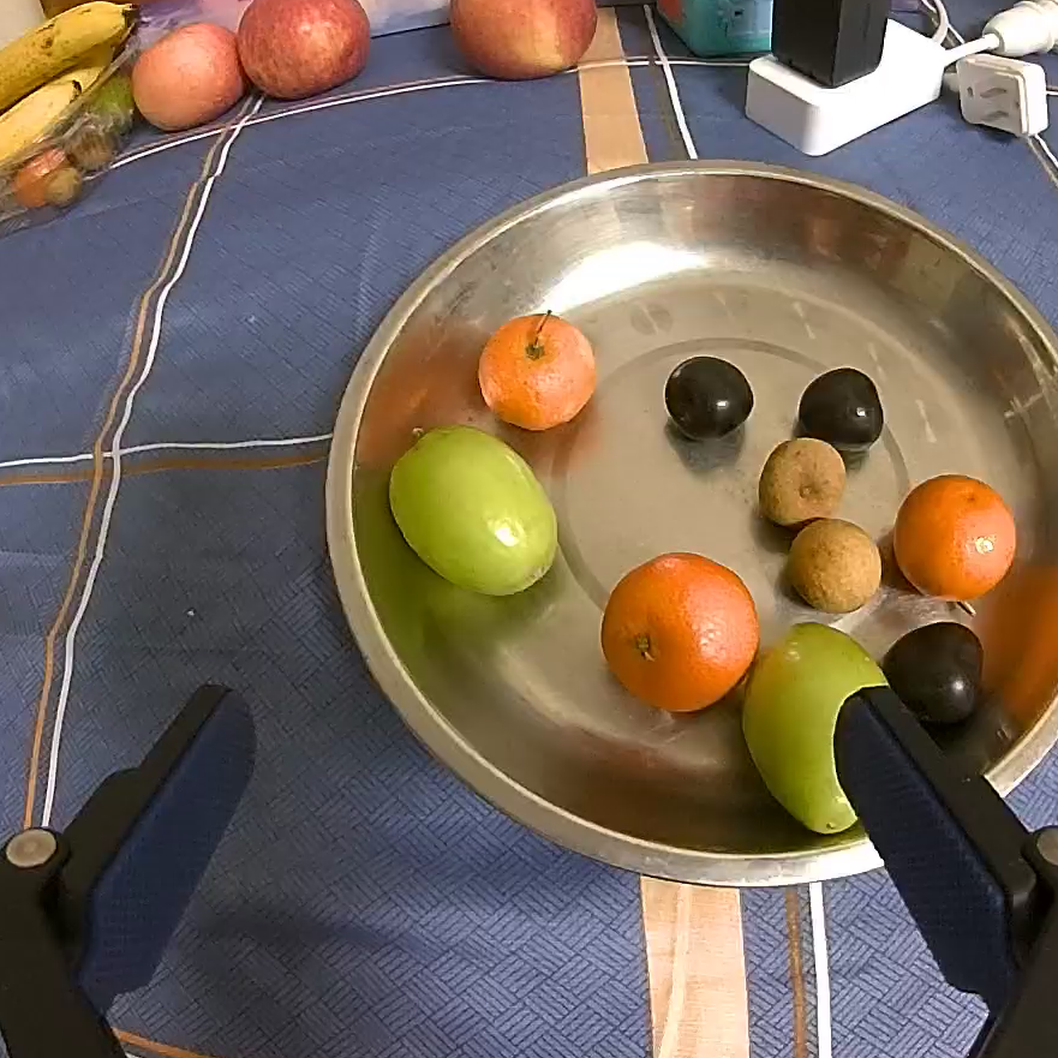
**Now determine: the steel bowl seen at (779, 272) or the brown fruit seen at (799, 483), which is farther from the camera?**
the steel bowl

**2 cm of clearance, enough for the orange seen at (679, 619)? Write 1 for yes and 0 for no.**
0

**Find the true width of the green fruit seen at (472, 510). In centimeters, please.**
5.0 cm

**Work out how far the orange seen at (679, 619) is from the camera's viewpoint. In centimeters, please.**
16.7 cm

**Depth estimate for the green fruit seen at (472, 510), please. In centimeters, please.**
19.1 cm

